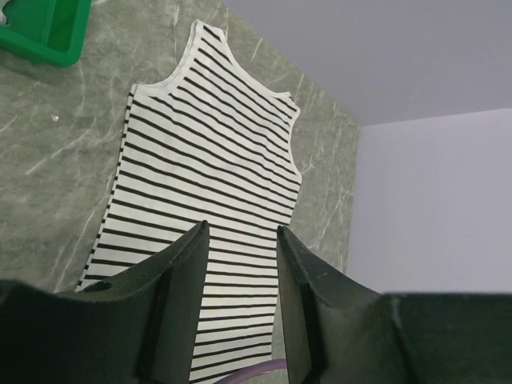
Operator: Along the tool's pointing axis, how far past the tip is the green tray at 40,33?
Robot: 247 mm.
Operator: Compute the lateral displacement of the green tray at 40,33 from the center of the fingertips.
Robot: 219 mm left.
